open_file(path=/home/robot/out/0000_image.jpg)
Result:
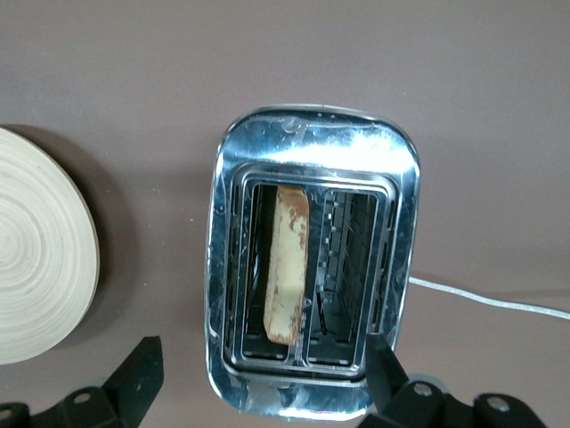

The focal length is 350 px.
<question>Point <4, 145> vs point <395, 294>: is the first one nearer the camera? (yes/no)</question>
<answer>No</answer>
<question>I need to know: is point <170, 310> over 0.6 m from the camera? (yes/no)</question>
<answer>No</answer>
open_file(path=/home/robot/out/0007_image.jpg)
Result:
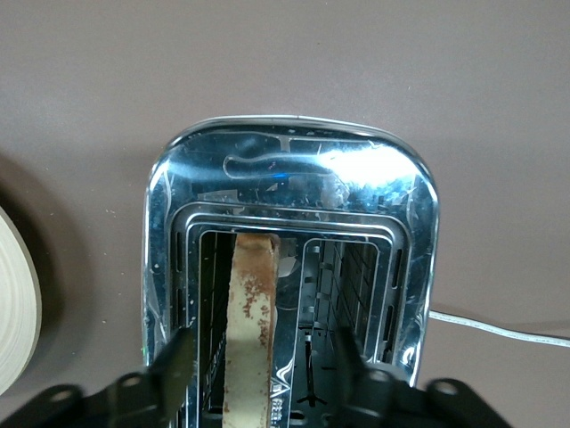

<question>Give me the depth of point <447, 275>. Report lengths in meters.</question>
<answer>About 0.36 m</answer>
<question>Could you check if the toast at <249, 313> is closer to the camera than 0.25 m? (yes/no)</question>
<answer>Yes</answer>
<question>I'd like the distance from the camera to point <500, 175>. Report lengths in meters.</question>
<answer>About 0.34 m</answer>
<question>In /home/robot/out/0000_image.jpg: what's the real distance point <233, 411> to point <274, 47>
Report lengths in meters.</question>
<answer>About 0.48 m</answer>
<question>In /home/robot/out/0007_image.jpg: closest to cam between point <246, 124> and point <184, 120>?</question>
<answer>Point <246, 124></answer>
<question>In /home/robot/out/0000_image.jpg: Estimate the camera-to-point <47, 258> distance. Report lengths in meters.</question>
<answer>About 0.43 m</answer>
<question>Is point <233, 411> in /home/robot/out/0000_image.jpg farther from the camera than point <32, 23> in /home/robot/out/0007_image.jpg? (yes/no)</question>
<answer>Yes</answer>
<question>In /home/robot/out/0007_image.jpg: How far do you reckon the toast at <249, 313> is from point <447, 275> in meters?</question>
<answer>About 0.29 m</answer>
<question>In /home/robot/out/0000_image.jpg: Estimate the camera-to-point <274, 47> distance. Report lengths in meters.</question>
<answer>About 0.39 m</answer>
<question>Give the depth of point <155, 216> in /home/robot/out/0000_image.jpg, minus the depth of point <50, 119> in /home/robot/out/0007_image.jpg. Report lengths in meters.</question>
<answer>0.10 m</answer>
